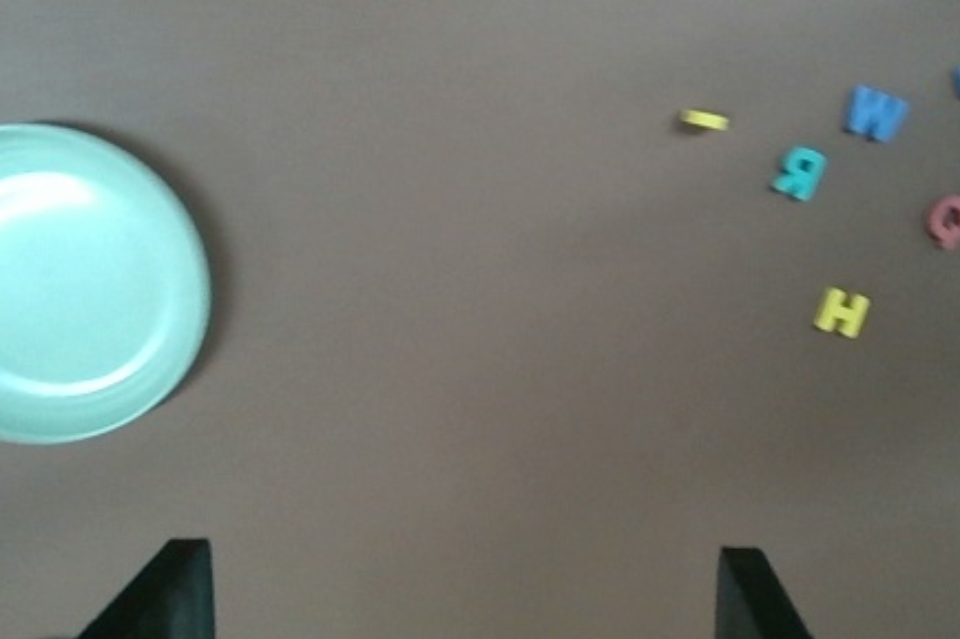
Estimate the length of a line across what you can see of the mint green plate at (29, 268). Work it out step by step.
Physical span ≈ 20.0 cm
Edges: (29, 124), (29, 443)
Apparent span = 443 - 124 = 319 px
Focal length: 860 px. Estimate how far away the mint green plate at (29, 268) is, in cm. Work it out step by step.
Distance = focal length × physical span / apparent span = 860 × 20.0 / 319 = 53.9 cm
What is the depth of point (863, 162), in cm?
61.0
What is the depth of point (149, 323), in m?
0.548
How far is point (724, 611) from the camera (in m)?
0.142
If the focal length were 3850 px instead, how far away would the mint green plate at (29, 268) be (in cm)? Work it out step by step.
Distance = focal length × physical span / apparent span = 3850 × 20.0 / 319 = 241.4 cm
